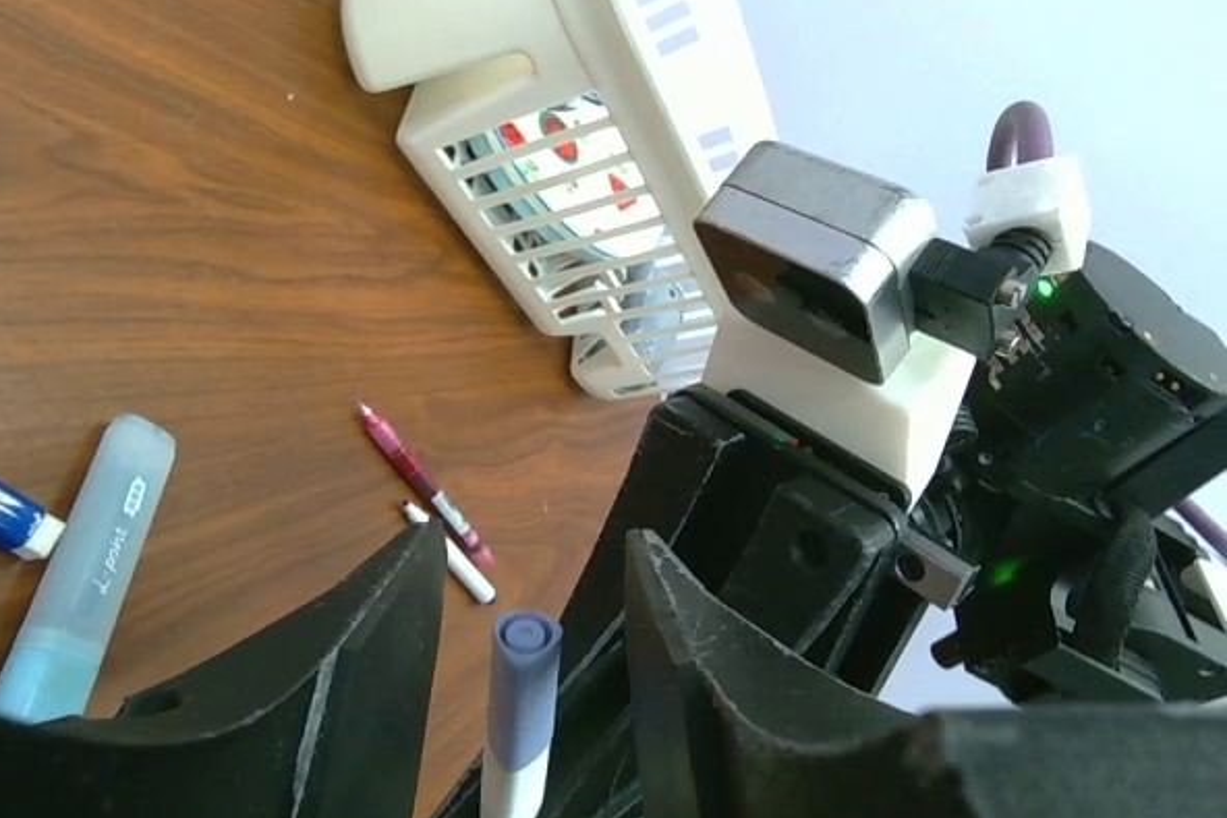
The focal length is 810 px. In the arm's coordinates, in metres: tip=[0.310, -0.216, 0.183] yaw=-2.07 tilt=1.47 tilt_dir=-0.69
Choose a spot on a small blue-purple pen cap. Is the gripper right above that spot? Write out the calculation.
Small blue-purple pen cap: at (525, 653)
Where the gripper would land: (22, 646)
Offset right in the picture ≈ -0.006 m, after correcting for the viewing angle (in raw pixels, the point is right of the landing spot)
Offset up in the picture ≈ -0.020 m
Picture right, in the arm's axes = (cos(yaw), sin(yaw)) = (cos(-2.07), sin(-2.07)) = (-0.479, -0.878)
Picture up, in the arm's axes = (-sin(yaw), cos(yaw)) = (0.878, -0.479)
Move = offset right × picture right + offset up × picture up = -0.006 × (-0.479, -0.878) + (-0.020) × (0.878, -0.479) = (-0.015, 0.015) m
New position = tip + move = (0.310, -0.216) + (-0.015, 0.015) = (0.295, -0.201) m
Distance to move = √((-0.015)² + 0.015²) = 0.021 m
Lined up (within 0.02 m)? 0.021 ≥ 0.02, so no
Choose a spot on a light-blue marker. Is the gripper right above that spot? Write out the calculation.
Light-blue marker: at (46, 684)
Where the gripper would land: (22, 646)
Offset right in the picture ≈ 0.007 m
Offset up in the picture ≈ -0.009 m
Picture right, in the arm's axes = (cos(yaw), sin(yaw)) = (cos(-2.07), sin(-2.07)) = (-0.479, -0.878)
Picture up, in the arm's axes = (-sin(yaw), cos(yaw)) = (0.878, -0.479)
Move = offset right × picture right + offset up × picture up = 0.007 × (-0.479, -0.878) + (-0.009) × (0.878, -0.479) = (-0.011, -0.002) m
New position = tip + move = (0.310, -0.216) + (-0.011, -0.002) = (0.299, -0.218) m
Distance to move = √((-0.011)² + (-0.002)²) = 0.011 m
Lined up (within 0.02 m)? 0.011 < 0.02, so yes
